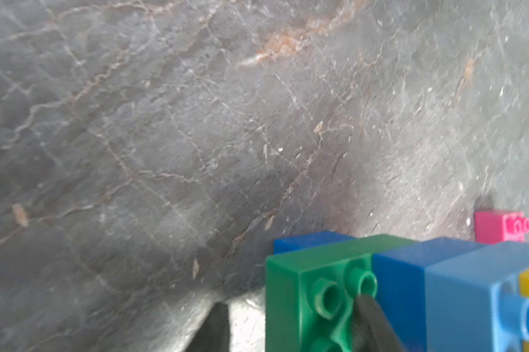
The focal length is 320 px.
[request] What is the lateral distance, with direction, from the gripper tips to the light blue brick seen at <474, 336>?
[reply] Right by 4.9 centimetres.
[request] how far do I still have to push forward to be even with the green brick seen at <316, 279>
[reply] 0.6 centimetres.
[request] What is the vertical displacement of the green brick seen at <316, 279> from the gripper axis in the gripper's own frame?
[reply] Up by 1.0 centimetres.
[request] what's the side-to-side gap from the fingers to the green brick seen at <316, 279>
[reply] Right by 0.9 centimetres.
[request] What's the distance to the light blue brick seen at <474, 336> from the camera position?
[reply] 8.3 centimetres.
